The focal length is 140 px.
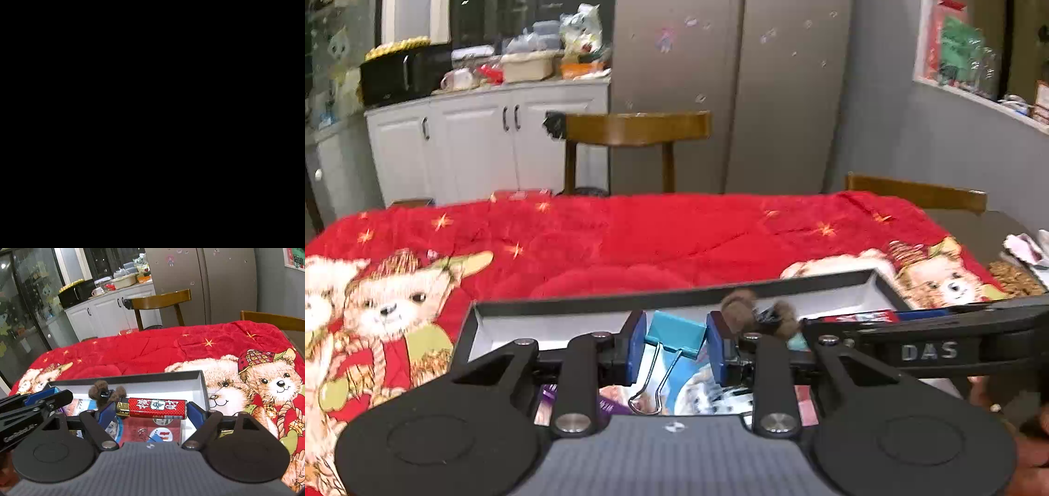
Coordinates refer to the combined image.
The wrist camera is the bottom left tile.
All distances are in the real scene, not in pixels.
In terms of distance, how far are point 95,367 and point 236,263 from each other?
1.232m

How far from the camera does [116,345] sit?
15.00 inches

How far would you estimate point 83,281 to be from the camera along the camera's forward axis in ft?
4.856

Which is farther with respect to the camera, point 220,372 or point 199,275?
point 199,275

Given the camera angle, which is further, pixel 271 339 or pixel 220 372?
pixel 271 339

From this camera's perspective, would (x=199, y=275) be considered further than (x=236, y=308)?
No

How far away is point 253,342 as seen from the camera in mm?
261

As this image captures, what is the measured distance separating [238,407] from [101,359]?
32.1 cm

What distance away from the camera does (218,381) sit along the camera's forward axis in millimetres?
213

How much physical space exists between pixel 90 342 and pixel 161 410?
402 mm

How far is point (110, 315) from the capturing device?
1.618 m

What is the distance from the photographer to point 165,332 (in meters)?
0.382

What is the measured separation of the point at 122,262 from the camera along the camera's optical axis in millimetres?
1539

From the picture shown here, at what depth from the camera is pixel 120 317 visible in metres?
1.623

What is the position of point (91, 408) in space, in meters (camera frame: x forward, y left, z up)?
(0.222, 0.101, -0.067)

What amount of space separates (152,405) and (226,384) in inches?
5.38

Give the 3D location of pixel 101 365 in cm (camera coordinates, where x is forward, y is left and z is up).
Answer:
(33.2, 12.0, 0.9)
